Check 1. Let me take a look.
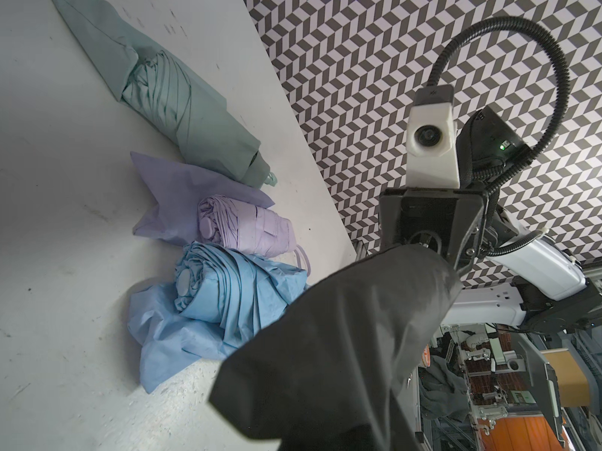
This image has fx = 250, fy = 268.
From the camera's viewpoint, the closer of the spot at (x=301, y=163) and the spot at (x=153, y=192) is the spot at (x=153, y=192).
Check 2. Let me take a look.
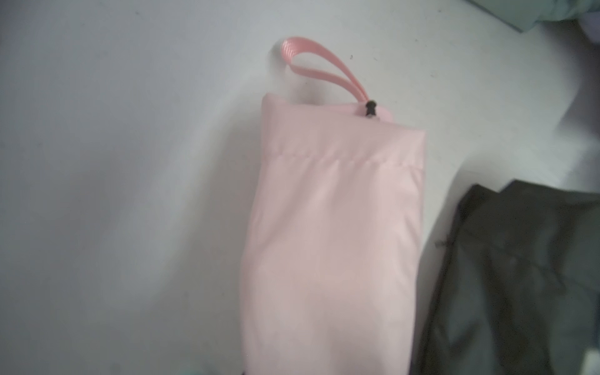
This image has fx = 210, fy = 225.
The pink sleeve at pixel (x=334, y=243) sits 6.5 centimeters from the camera.
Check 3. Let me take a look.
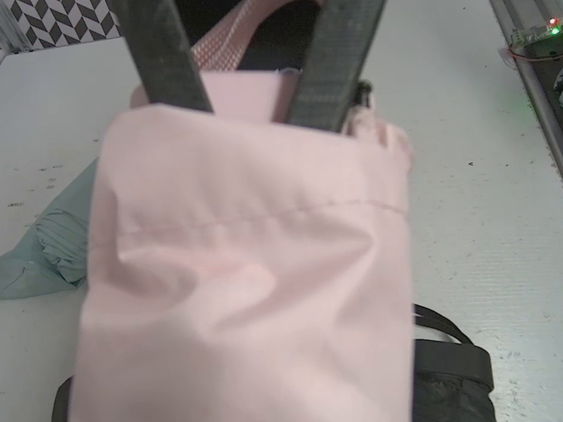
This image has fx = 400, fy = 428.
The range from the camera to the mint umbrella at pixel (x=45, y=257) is 31.8 centimeters.
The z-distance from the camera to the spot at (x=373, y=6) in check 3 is 6.7 centimeters.
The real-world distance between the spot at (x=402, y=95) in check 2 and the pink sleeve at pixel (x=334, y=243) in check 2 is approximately 9.9 centimeters.
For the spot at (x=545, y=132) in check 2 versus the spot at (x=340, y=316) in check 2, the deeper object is the spot at (x=545, y=132) in check 2.
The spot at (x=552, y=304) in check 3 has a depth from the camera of 29.9 centimeters.
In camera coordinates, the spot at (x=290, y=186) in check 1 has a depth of 51.3 centimeters.
